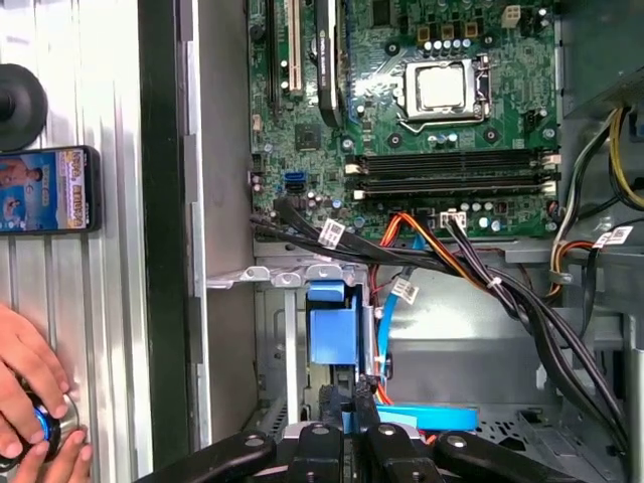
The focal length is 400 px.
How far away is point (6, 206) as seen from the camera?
0.374m

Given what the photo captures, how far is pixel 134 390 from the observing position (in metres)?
0.376

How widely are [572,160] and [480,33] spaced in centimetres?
12.4

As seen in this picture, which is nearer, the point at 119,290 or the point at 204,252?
the point at 204,252

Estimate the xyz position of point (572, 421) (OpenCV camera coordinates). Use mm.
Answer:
(190, 133, 300)

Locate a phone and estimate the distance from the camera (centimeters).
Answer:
(45, 192), 36.7 centimeters

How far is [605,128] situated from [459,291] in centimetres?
16.3

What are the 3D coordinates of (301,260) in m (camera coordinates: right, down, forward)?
(-0.018, 0.012, 0.340)

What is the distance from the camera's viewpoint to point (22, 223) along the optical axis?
1.221 ft

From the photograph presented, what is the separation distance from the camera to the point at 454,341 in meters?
0.335

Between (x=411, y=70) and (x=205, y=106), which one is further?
(x=411, y=70)

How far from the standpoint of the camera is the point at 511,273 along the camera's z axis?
32.2 centimetres

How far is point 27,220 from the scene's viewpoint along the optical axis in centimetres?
37.1

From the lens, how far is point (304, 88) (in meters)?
0.328

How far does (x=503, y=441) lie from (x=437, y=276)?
132mm

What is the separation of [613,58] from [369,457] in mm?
283

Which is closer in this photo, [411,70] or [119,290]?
[411,70]

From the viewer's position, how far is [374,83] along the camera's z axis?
323 mm
